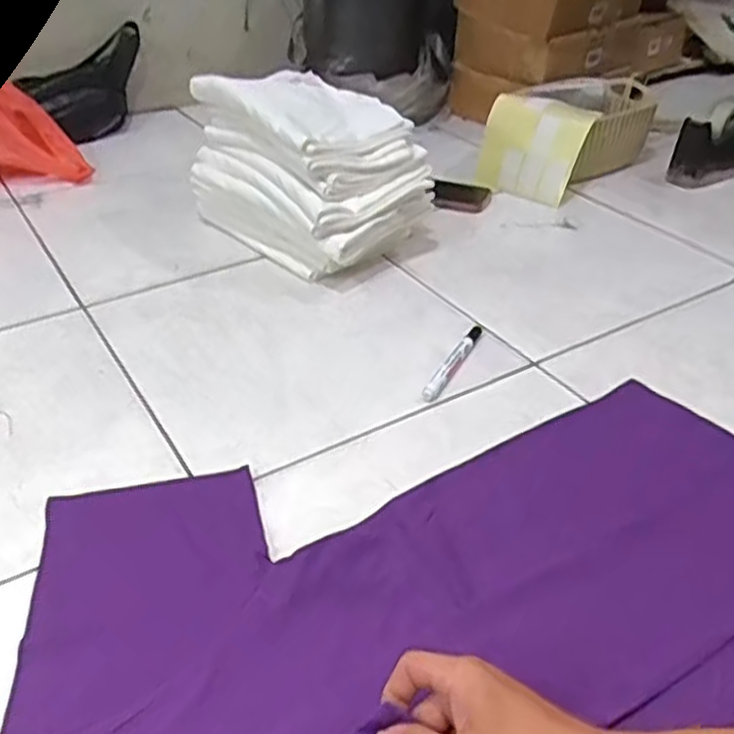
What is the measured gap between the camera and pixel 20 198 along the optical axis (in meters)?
1.298

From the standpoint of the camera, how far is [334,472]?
724 millimetres

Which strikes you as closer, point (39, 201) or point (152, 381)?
point (152, 381)

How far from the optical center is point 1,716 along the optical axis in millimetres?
522

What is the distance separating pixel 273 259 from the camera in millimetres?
1104

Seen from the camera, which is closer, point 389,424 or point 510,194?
point 389,424

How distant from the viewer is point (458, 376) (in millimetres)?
853

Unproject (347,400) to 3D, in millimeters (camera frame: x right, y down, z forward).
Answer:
(-21, 36, 819)

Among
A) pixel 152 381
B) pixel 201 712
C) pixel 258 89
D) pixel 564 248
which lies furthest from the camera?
pixel 564 248

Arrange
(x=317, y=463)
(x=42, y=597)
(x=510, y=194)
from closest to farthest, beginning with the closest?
(x=42, y=597) → (x=317, y=463) → (x=510, y=194)

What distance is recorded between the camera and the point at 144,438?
77.1 cm

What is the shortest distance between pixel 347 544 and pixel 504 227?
71.0 cm

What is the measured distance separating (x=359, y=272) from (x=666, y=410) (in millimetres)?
457

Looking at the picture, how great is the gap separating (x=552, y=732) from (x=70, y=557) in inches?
16.46

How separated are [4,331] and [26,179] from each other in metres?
0.517

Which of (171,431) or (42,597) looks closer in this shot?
(42,597)

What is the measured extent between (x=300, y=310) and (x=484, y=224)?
1.283 feet

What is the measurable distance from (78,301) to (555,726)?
82.6cm

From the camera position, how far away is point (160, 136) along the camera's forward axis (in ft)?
5.433

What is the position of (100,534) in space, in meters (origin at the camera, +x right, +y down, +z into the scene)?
(-0.231, 0.145, 0.657)

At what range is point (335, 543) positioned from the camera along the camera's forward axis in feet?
2.101

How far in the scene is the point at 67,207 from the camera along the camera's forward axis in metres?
1.293

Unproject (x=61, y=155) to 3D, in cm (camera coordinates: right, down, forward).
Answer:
(-55.6, -38.5, 137.8)
